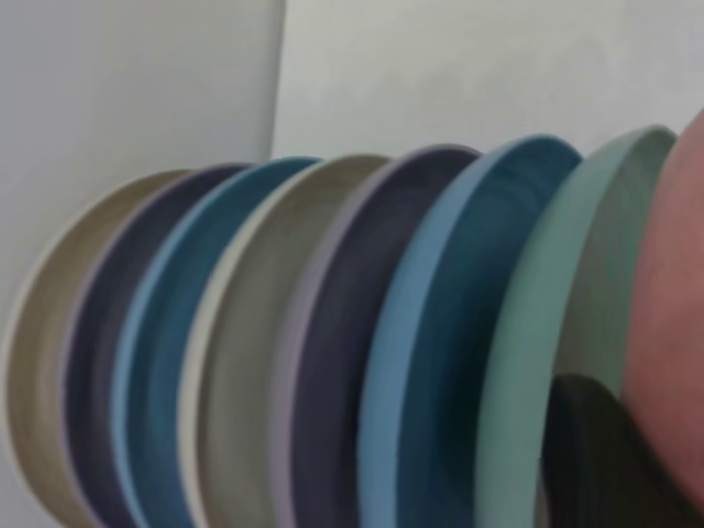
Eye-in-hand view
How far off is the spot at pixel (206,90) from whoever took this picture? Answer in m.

0.48 m

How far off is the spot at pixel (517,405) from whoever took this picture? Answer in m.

0.16 m

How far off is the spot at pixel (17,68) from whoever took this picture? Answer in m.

0.40 m

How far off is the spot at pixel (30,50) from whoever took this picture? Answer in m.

0.40 m

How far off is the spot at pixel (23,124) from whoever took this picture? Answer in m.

0.40 m

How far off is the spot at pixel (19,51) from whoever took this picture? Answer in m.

0.40 m

